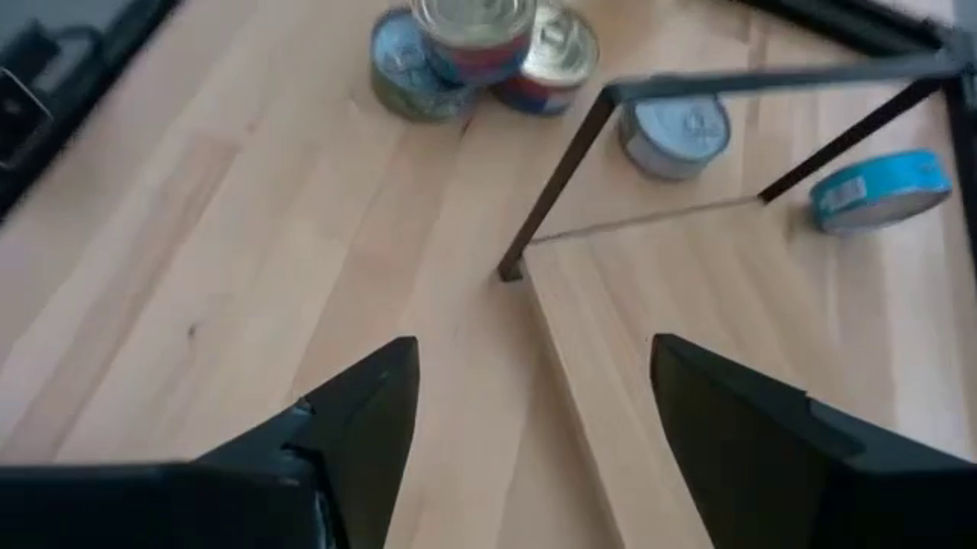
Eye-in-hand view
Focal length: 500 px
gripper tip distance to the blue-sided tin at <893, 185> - 39.8 cm
